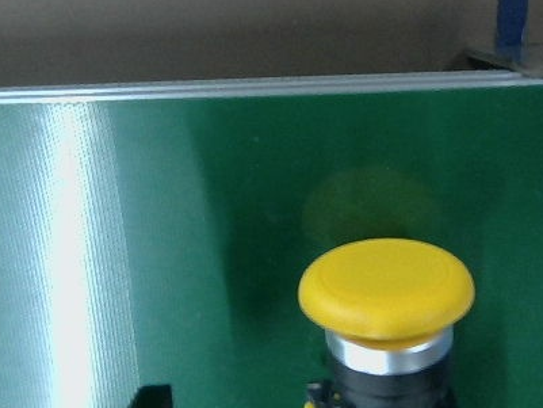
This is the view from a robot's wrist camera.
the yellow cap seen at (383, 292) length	39 millimetres.
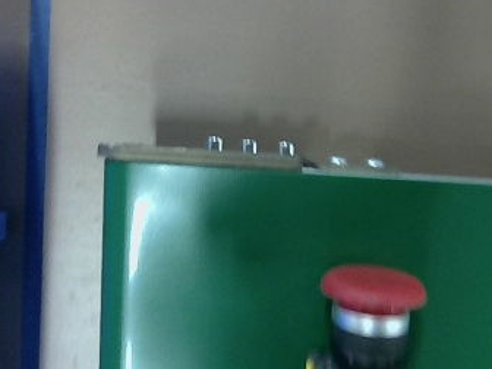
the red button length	41 millimetres.
